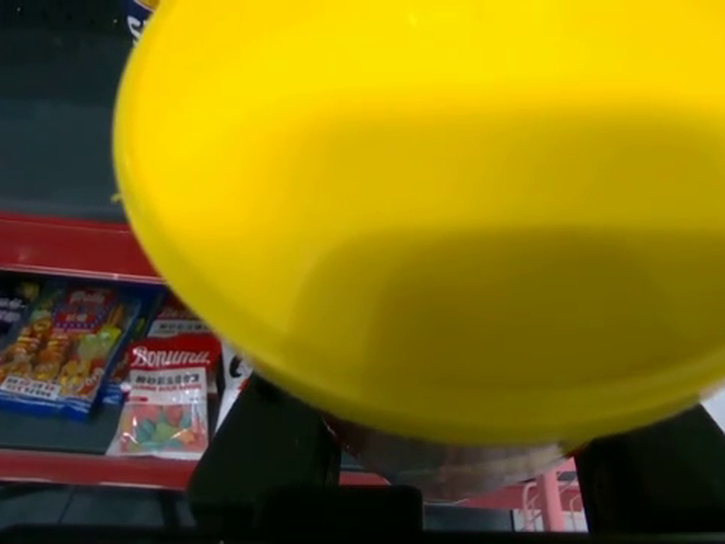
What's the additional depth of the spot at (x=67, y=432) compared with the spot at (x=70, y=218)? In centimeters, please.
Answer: 34cm.
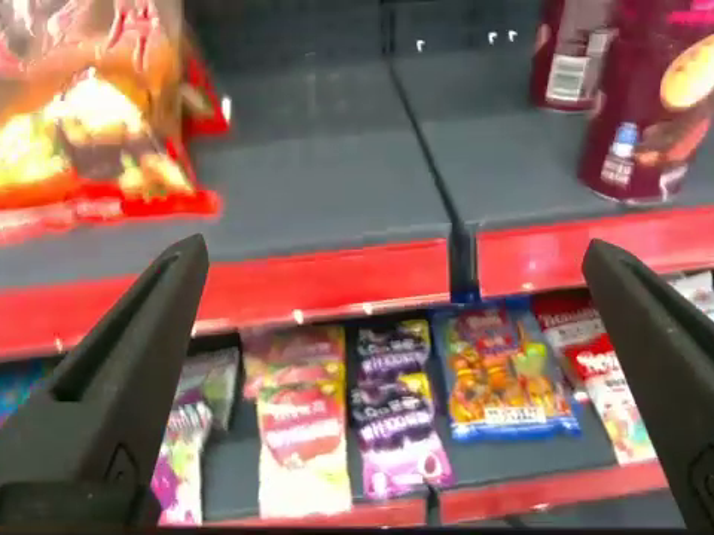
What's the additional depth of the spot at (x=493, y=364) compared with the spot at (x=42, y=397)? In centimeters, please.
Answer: 58cm.
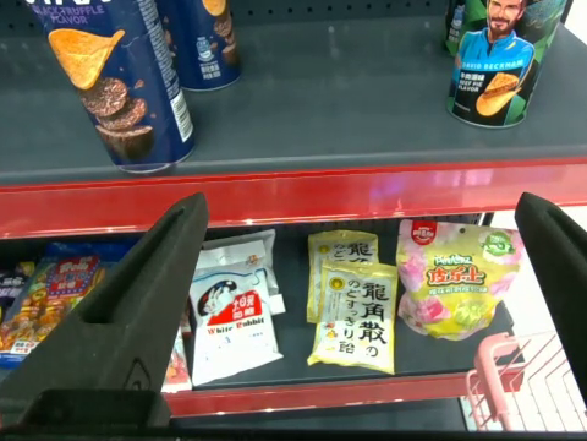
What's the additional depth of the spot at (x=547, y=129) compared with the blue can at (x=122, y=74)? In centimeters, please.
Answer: 6cm.
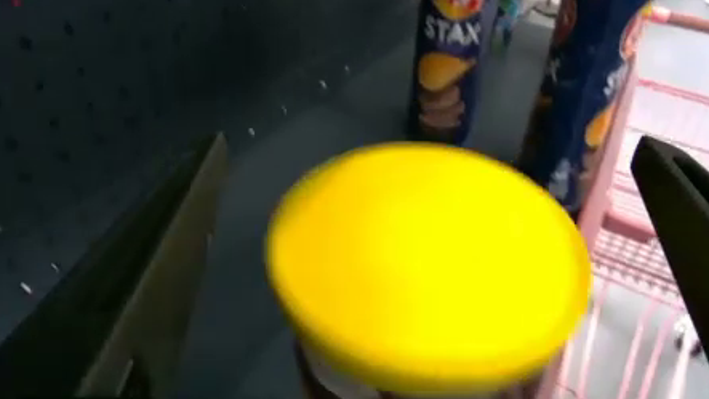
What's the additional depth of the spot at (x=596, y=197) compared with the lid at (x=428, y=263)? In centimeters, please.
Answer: 34cm.
